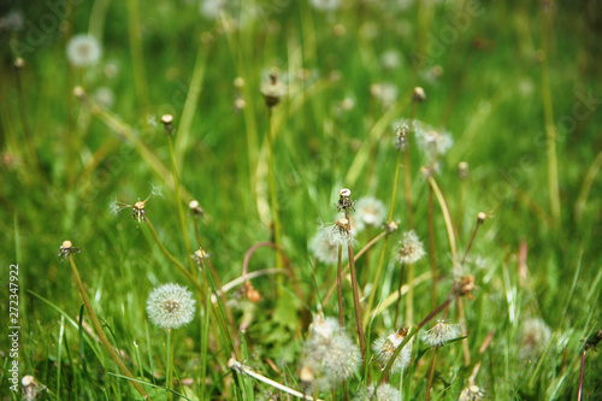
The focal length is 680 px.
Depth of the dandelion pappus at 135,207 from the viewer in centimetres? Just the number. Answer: 52.3
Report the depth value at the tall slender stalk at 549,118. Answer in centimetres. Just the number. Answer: 91.7
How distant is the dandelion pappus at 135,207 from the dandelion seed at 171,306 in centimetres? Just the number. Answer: 9.8
